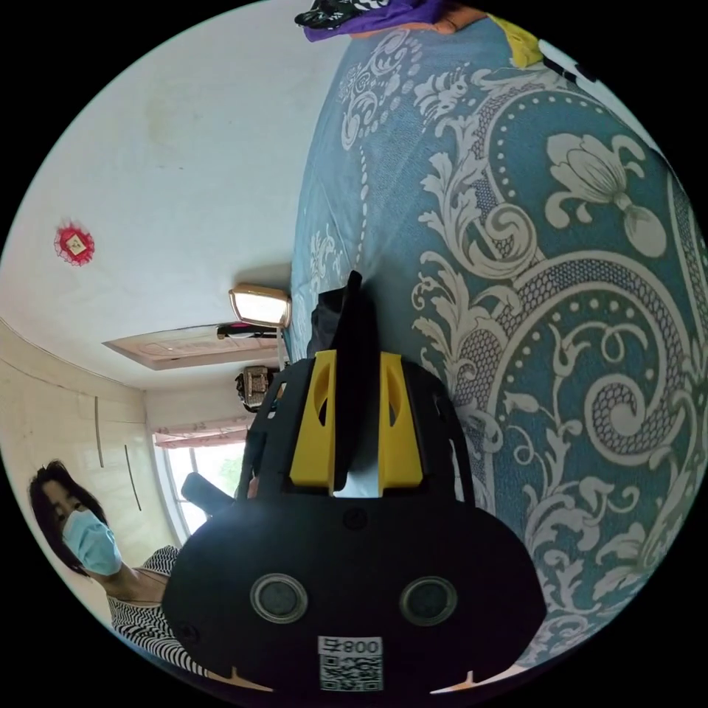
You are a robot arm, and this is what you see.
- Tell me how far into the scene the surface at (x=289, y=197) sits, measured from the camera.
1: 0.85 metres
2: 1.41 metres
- 1: 0.85 metres
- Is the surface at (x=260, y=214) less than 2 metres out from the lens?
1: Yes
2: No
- 1: Yes
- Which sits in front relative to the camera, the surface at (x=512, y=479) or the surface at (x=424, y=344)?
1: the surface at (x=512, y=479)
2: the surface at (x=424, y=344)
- 1: the surface at (x=512, y=479)
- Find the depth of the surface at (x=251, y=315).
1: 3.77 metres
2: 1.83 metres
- 2: 1.83 metres
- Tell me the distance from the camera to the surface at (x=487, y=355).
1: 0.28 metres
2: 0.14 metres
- 2: 0.14 metres
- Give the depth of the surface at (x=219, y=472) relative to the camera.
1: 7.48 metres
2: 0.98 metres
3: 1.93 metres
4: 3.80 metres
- 4: 3.80 metres
